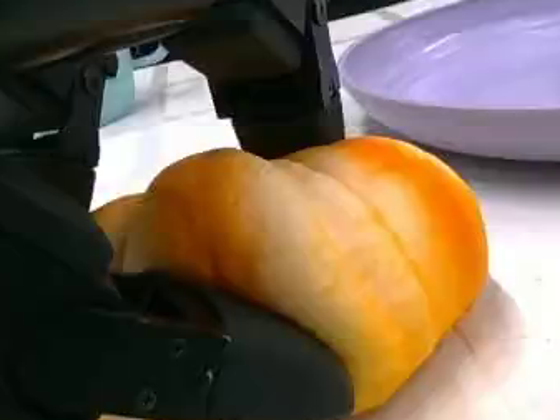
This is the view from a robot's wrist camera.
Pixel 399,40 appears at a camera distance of 30.3 cm.
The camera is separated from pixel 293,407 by 10.5 cm.
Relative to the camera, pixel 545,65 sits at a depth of 28.8 cm.
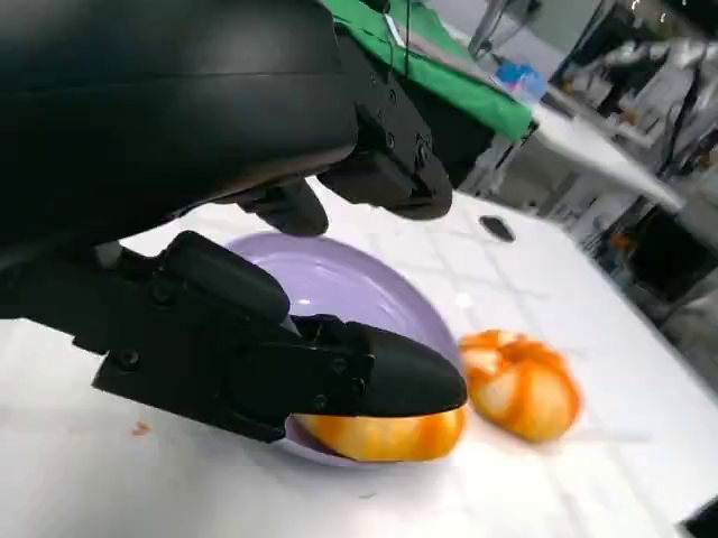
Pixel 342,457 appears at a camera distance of 23.7 cm.
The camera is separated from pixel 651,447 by 41.0 cm.
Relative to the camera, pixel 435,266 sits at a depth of 48.7 cm.
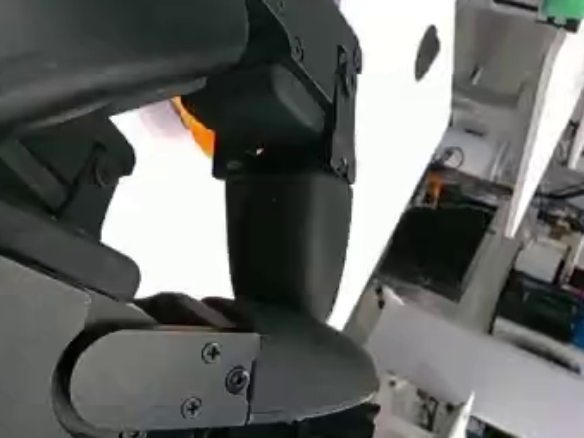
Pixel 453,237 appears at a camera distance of 265.2 cm.
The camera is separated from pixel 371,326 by 319.1 cm.
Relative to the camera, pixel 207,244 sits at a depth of 43.7 cm.
